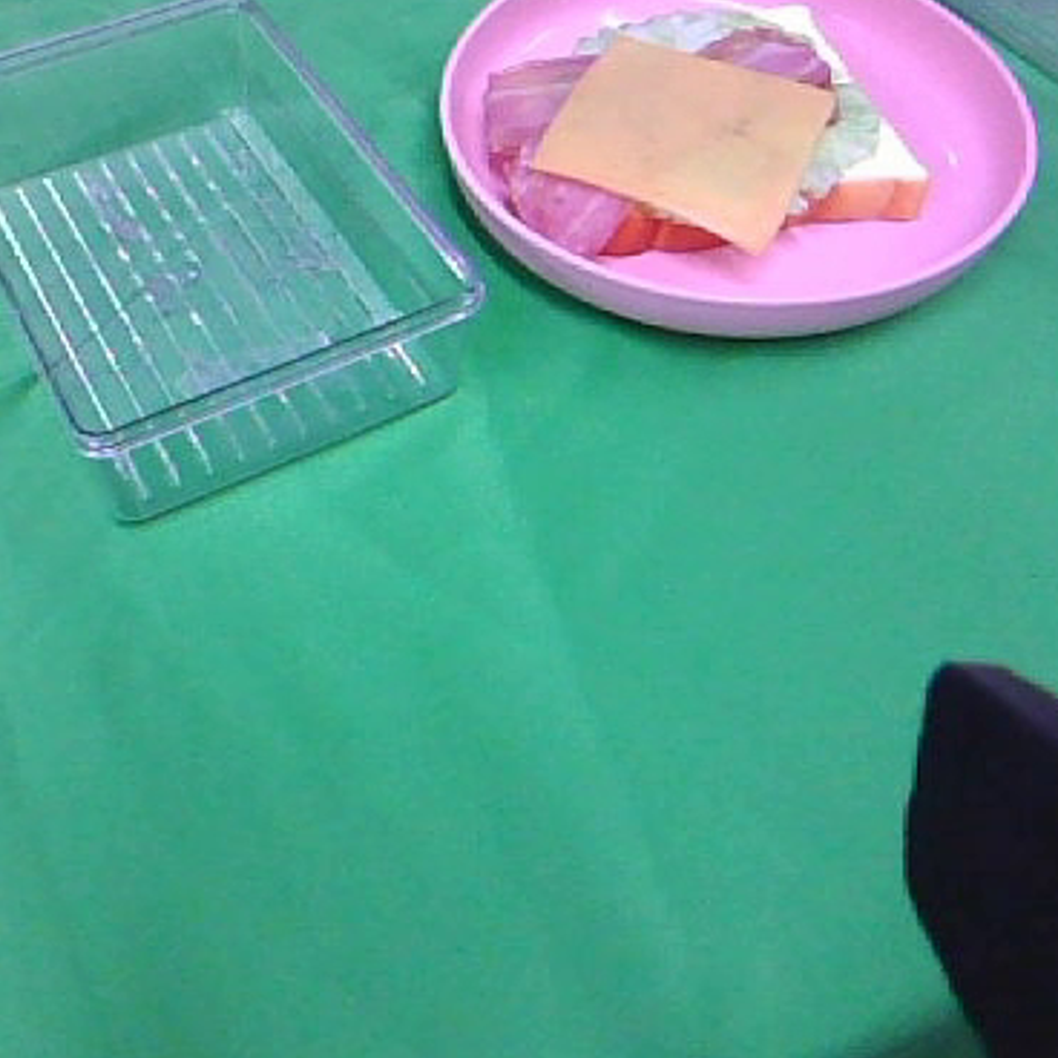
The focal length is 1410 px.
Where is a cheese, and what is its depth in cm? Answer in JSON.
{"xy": [688, 133], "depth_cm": 50.6}
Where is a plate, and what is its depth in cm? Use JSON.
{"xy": [930, 73], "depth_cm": 54.6}
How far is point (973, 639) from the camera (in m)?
0.407
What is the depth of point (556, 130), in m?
0.511
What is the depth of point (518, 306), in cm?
49.6
